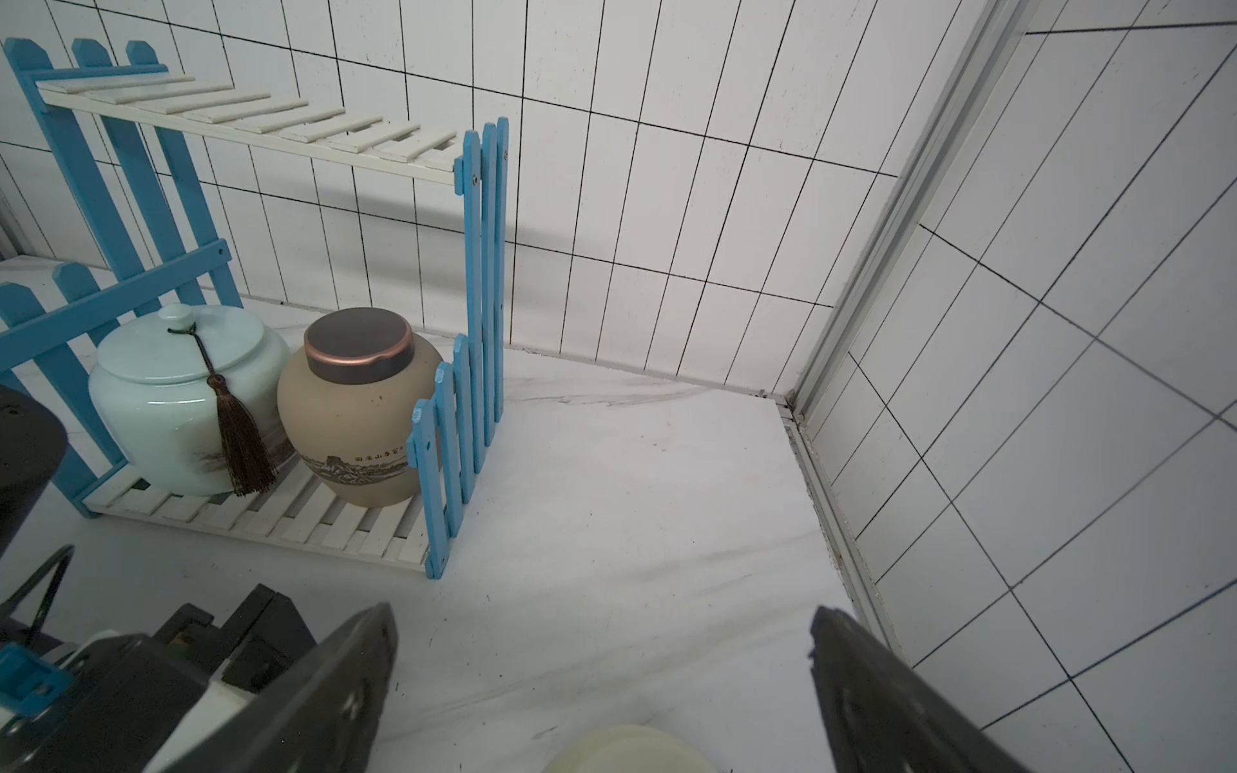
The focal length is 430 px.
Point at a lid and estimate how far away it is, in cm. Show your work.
Position in the image: (148, 355)
Endpoints: (181, 304), (181, 381)
Span in the image = 381 - 304 = 77 px
Real span ≈ 5.8 cm
Distance from the camera = focal length · real span / span in the image = 430 · 5.8 / 77 = 32.4 cm
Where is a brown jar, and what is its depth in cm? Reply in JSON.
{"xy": [354, 382], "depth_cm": 30.5}
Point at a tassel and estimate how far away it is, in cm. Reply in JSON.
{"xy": [247, 457], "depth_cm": 33.2}
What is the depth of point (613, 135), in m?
0.51
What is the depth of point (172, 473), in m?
0.33
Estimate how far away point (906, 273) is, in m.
0.50
